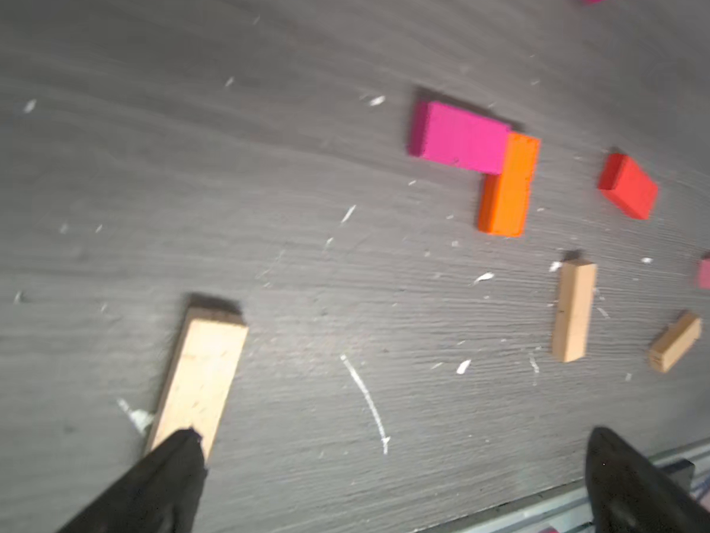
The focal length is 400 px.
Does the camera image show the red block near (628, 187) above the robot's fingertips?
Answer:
Yes.
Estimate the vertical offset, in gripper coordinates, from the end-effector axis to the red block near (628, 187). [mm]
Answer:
27 mm down.
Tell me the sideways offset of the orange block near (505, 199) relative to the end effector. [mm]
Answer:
76 mm to the right.
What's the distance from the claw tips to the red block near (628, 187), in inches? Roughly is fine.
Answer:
12 in.
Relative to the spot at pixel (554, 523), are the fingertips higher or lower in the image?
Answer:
Higher.
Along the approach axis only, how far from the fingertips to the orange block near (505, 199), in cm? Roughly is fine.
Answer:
17 cm.
